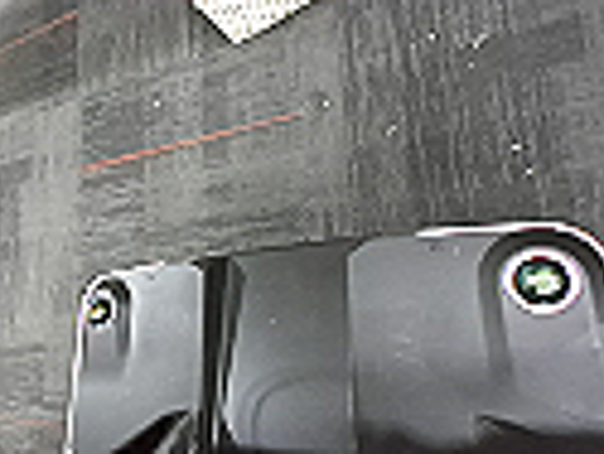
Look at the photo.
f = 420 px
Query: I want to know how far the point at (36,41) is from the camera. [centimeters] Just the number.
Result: 114.8
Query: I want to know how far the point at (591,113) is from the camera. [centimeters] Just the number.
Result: 63.3
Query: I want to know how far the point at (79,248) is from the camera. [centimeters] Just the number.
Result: 99.9
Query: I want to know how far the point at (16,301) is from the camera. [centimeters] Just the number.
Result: 107.0
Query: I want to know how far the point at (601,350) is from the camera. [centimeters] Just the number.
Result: 36.5
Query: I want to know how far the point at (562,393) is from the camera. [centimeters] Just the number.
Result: 36.9
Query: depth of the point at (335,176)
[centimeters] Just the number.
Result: 76.9
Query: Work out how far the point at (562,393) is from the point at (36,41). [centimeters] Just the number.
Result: 142.5
